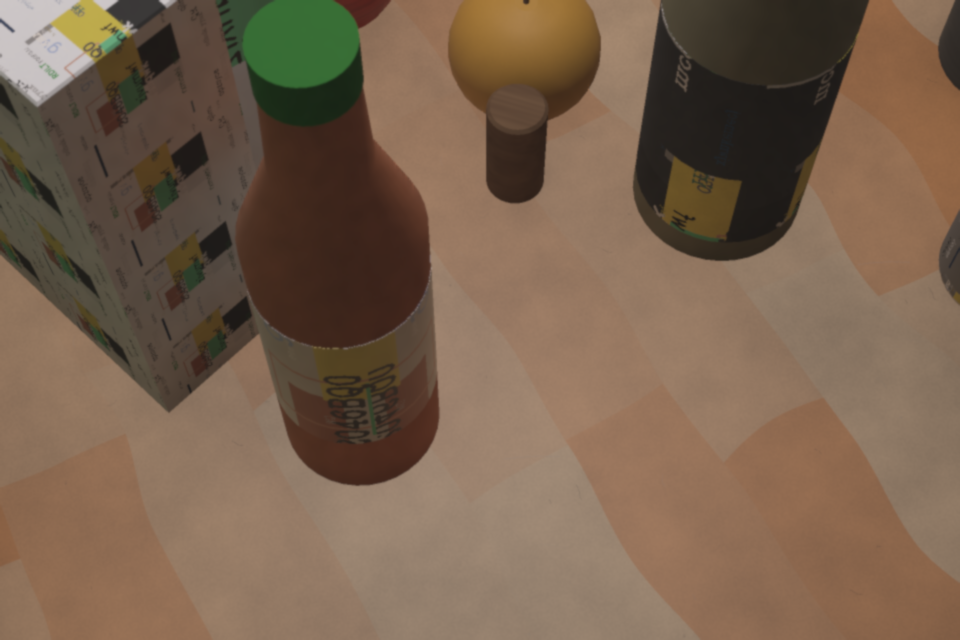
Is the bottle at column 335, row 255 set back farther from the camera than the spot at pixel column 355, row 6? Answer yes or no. No.
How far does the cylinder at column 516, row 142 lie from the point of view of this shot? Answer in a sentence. I'd say 23.9 in.
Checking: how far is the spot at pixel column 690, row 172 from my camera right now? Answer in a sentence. It's about 23.1 in away.
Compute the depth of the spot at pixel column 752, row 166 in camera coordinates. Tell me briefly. Maybe 22.5 in.
